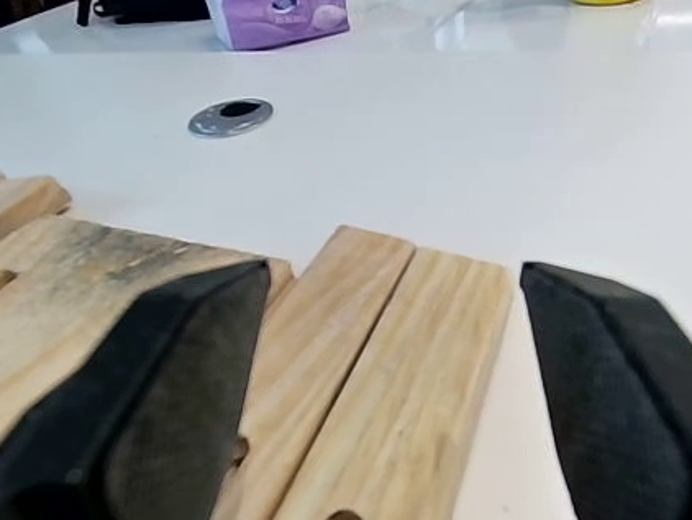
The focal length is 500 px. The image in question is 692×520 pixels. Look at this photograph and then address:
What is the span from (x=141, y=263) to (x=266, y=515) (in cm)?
11.0

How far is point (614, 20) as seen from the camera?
16.13 inches

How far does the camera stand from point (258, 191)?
27.0 cm

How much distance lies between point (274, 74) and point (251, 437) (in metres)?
0.350

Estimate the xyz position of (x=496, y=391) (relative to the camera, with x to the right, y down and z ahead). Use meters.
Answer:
(0.047, 0.041, 0.152)

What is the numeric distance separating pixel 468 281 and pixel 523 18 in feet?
1.273

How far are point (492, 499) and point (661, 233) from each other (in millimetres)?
133

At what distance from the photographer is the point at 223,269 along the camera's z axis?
9.3 cm

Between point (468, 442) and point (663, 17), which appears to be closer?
point (468, 442)

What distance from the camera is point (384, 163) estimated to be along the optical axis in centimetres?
27.3

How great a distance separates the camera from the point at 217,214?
0.848 ft

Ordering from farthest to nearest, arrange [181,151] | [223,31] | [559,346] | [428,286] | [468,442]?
[223,31] > [181,151] > [428,286] > [468,442] > [559,346]

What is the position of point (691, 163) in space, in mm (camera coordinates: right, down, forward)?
(165, -46, 228)

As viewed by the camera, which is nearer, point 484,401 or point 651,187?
point 484,401

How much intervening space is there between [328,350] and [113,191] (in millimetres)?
204

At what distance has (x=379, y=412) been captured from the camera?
0.433 ft

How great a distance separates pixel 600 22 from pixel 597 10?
0.037 m

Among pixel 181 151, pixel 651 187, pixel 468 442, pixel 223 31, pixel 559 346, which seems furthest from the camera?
pixel 223 31

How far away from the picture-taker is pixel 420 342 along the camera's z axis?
0.485 ft

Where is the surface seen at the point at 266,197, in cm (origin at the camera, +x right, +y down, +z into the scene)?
(-4.1, -3.3, 26.3)

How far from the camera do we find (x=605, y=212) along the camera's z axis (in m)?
0.209

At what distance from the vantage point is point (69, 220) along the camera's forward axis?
0.223 meters

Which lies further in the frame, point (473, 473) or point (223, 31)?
point (223, 31)
